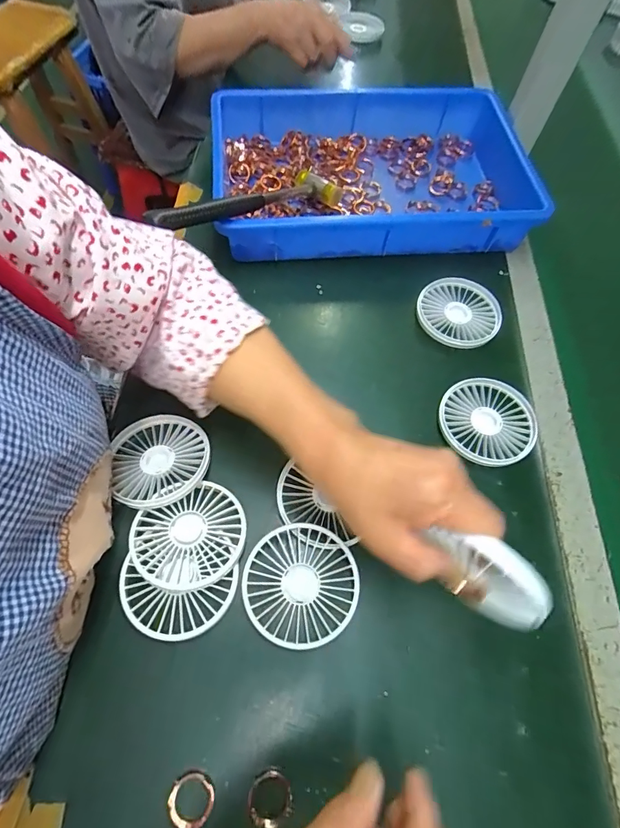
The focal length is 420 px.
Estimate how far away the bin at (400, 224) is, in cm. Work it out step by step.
Edges: (212, 192), (548, 192)
Physical size across the line of sight ≈ 41.6 cm
Apparent size = 548 − 212 = 336 px
Depth = focal length × physical size / apparent size = 420 × 41.6 / 336 = 52.0 cm
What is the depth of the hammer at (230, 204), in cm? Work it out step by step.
Edges: (143, 218), (341, 189)
Physical size across the line of sight ≈ 21.4 cm
Apparent size = √((341 − 143)² + (218 − 189)²) = 200 px
Depth = focal length × physical size / apparent size = 420 × 21.4 / 200 = 44.9 cm
